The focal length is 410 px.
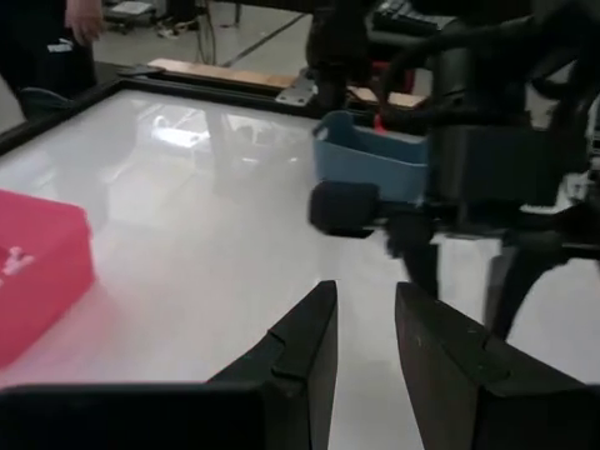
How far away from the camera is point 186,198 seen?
479 mm

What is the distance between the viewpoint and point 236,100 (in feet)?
2.257

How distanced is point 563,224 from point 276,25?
465.2 cm

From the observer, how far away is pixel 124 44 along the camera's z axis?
3.704 metres

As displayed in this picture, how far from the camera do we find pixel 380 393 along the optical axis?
292mm

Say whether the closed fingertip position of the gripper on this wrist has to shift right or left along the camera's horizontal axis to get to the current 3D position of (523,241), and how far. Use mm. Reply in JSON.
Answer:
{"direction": "right", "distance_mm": 101}

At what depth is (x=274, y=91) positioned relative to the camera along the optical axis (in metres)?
0.715

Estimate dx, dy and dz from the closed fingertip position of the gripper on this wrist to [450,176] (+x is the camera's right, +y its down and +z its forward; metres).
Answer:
(0.050, -0.042, 0.071)

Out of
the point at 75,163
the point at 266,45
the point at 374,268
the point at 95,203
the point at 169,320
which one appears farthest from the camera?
the point at 266,45

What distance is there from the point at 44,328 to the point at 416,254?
290mm

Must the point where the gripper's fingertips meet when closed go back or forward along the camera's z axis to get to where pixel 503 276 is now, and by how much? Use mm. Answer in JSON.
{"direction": "forward", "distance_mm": 111}

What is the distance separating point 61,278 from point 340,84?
18.42 inches

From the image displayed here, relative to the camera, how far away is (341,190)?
231 mm

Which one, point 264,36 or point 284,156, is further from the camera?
point 264,36

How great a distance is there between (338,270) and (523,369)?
1.092ft

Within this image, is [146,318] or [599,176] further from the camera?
[599,176]

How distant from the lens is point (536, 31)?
17.6 cm

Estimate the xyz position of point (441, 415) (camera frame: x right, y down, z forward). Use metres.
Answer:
(0.026, 0.036, 0.073)

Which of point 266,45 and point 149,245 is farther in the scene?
point 266,45

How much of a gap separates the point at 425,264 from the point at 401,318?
13.7 cm

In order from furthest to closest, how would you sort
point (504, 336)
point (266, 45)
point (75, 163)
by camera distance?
point (266, 45) → point (75, 163) → point (504, 336)

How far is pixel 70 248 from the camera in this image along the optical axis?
0.331 metres

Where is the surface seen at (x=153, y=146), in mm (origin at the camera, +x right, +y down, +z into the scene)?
(-199, -107, 570)

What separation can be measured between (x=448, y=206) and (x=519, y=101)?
7.0cm

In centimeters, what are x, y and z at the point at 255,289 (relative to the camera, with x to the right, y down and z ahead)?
(-3.9, 5.8, 37.0)

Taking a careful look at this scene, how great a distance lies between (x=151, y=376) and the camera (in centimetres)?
30.1

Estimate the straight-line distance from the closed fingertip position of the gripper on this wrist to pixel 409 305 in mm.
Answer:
19
